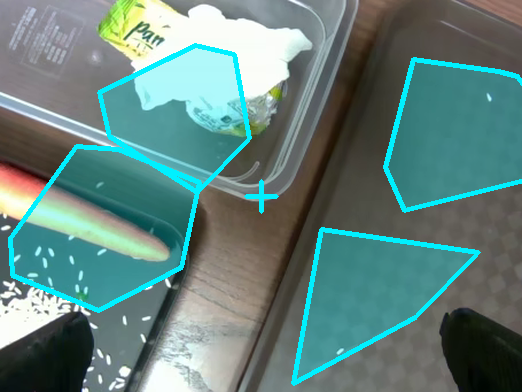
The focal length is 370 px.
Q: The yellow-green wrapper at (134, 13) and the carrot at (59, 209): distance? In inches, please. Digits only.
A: 5.5
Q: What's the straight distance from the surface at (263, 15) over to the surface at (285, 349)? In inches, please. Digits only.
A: 9.0
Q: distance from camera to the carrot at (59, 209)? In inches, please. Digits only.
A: 9.3
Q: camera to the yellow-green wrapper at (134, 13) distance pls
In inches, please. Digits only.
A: 10.1
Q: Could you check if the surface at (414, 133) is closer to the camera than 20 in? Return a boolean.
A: true
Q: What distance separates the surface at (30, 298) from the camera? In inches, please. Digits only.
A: 10.0
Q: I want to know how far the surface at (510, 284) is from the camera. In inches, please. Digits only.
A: 11.0
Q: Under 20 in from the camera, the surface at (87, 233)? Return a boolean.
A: true
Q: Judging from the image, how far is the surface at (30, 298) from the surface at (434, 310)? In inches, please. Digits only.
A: 11.3
